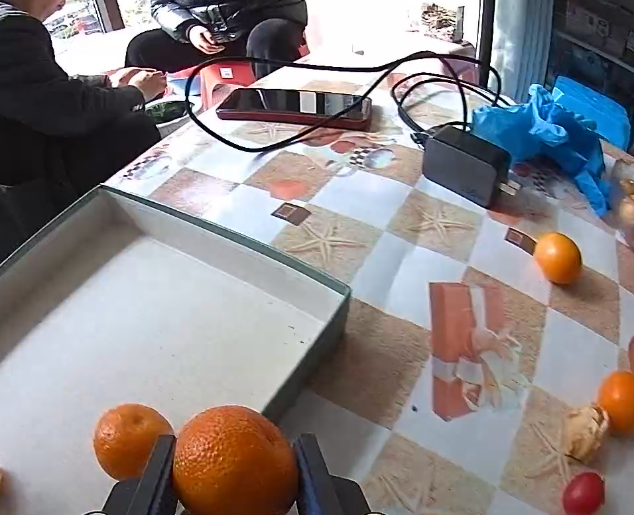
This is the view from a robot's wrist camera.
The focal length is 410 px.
point-to-point distance the spot at pixel [8, 317]–the spot at pixel [373, 16] (centimetres) = 164.5
farther one between the spot at pixel [283, 510] and the spot at pixel [359, 466] = spot at pixel [359, 466]
measured distance the spot at pixel [359, 466] to the spot at pixel [283, 510] (centimetres) = 9.0
the spot at pixel [489, 216] camera depth (centimetres) = 30.3
distance from the spot at pixel [467, 191] to the spot at pixel [489, 216] (centimetres) = 2.6
the spot at pixel [467, 191] vs the spot at pixel [373, 16] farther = spot at pixel [373, 16]
